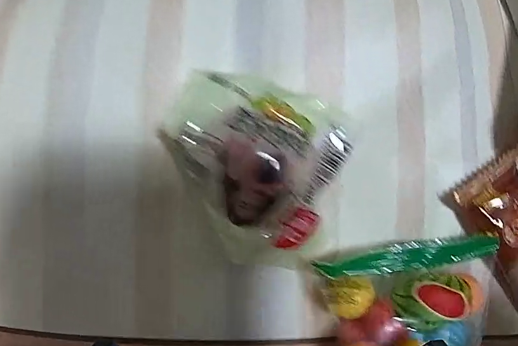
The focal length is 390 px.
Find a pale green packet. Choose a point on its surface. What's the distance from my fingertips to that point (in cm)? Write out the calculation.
Where the fingertips would meet: pixel (269, 334), depth ≈ 13.1 cm
Pale green packet: pixel (256, 149), depth ≈ 11.3 cm
Ahead = object depth - fingertip depth = 11.3 - 13.1 = -1.8 cm
Right of the fingertips ≈ -0.4 cm
Down from the fingertips ≈ -5.9 cm
Straight-line distance = sqrt(ahead^2 + right^2 + down^2) = sqrt((-1.8)^2 + (-0.4)^2 + (-5.9)^2) = 6.2 cm
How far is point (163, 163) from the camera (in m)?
0.120
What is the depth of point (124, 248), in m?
0.120
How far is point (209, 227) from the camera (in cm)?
12.3
